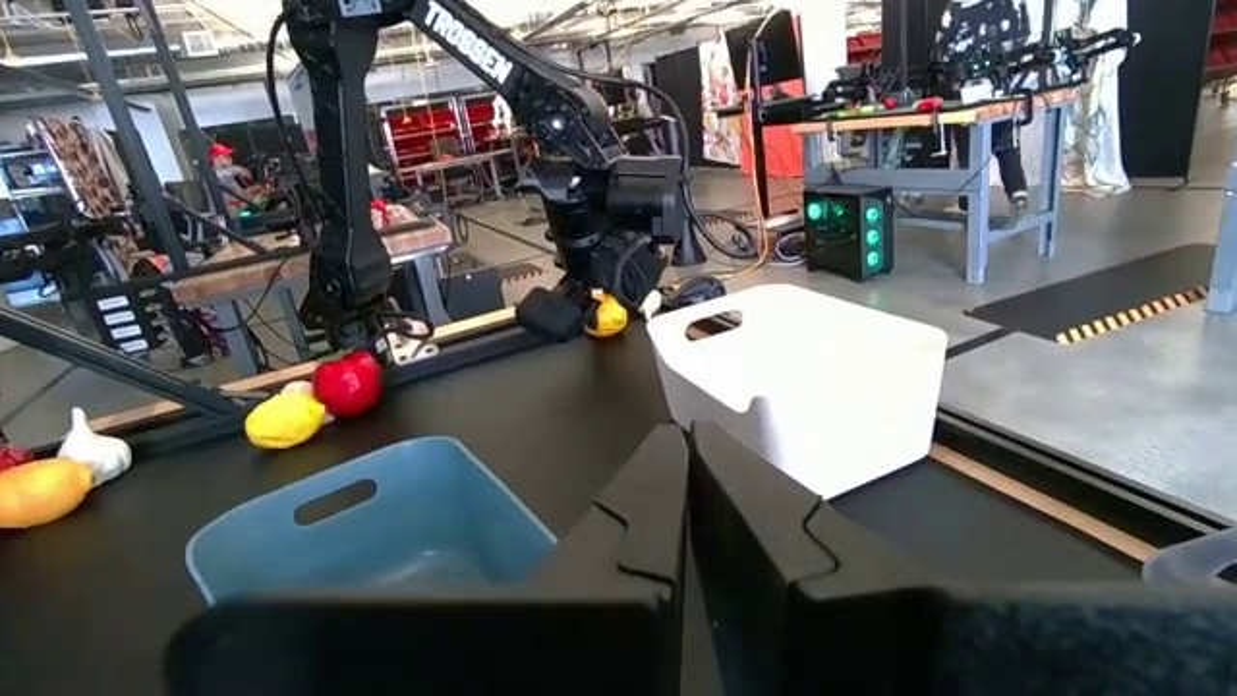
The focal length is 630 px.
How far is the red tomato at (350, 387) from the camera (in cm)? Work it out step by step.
True size ≈ 5.6 cm
Opposite edges: (340, 361), (360, 413)
Apparent size = √((360 − 340)² + (413 − 361)²) = 56 px
Distance from the camera = focal length × true size / apparent size = 630 × 5.6 / 56 = 63.0 cm
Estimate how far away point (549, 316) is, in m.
0.627
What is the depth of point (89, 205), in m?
3.233
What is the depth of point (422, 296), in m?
2.025
